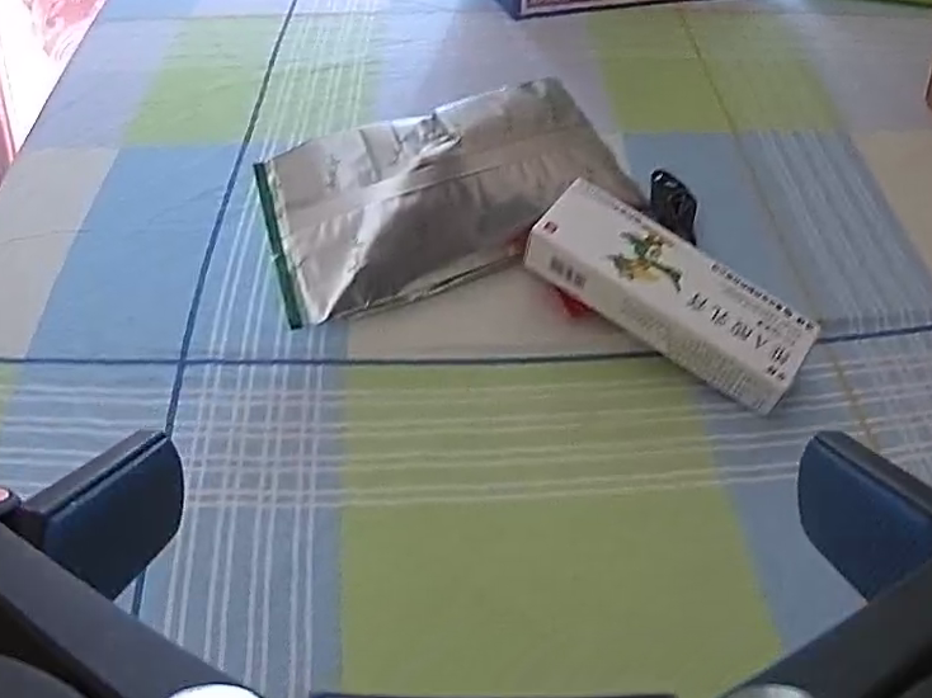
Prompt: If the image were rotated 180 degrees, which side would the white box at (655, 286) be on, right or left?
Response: Left.

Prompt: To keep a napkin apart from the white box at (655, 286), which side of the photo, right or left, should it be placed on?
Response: Left.

